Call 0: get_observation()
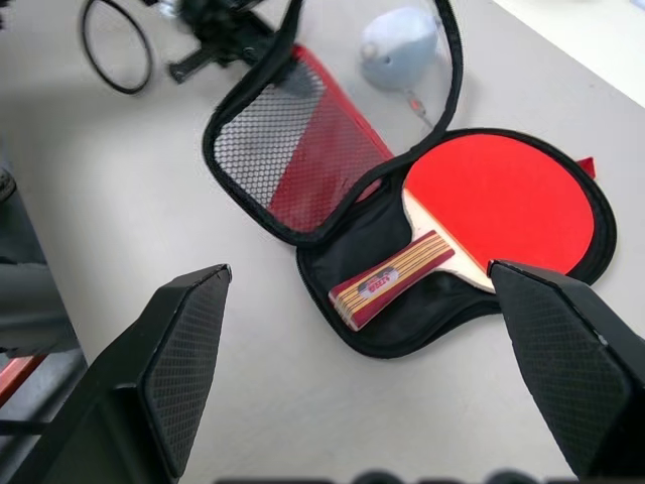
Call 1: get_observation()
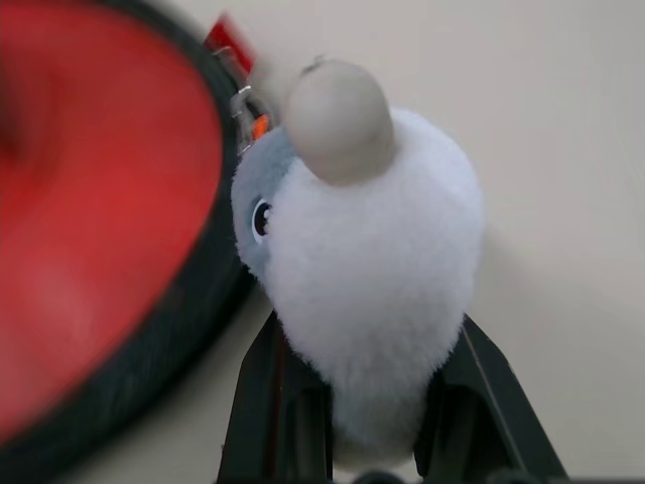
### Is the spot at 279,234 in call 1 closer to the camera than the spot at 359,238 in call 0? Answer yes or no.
yes

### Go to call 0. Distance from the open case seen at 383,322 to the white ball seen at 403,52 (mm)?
249 millimeters

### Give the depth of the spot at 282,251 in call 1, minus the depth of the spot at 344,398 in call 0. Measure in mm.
-194 millimeters

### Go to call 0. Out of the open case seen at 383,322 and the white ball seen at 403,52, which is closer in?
the open case

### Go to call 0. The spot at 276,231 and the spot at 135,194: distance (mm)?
122 millimeters

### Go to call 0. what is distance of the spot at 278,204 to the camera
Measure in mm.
290 millimeters

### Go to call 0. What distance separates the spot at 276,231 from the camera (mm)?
284 millimeters

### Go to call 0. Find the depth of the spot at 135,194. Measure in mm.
312 millimeters

